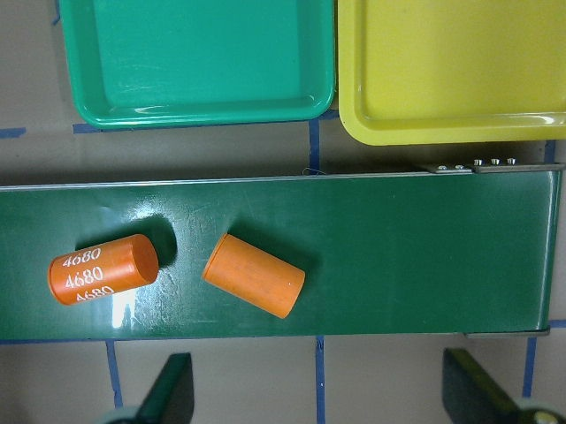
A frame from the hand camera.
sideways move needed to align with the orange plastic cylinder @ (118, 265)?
15.4 centimeters to the left
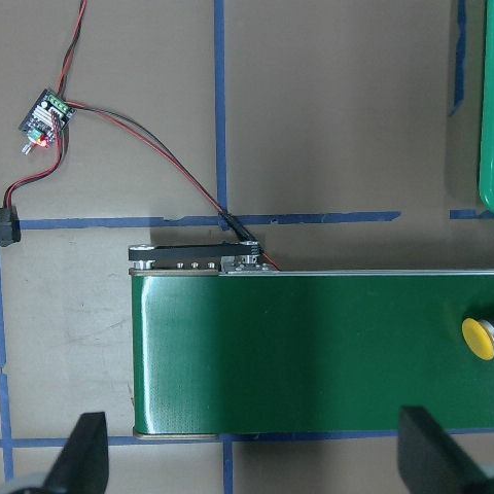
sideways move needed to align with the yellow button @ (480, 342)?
22.6 centimeters to the right
